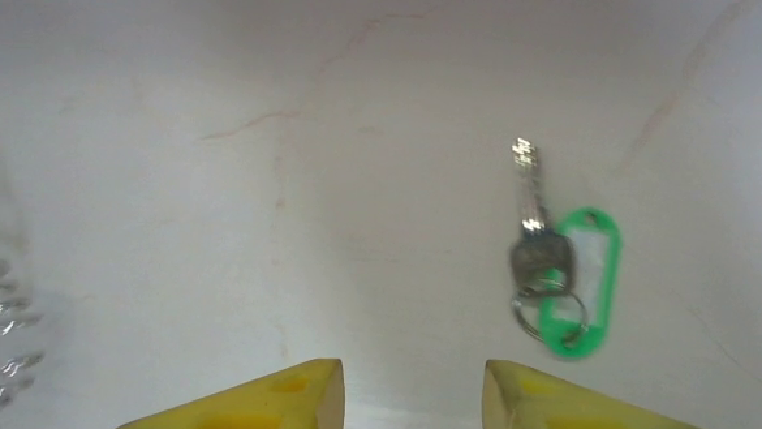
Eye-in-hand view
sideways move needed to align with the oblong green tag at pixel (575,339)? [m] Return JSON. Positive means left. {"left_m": -0.052}
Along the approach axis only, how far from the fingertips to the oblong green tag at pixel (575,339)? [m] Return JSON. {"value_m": 0.058}
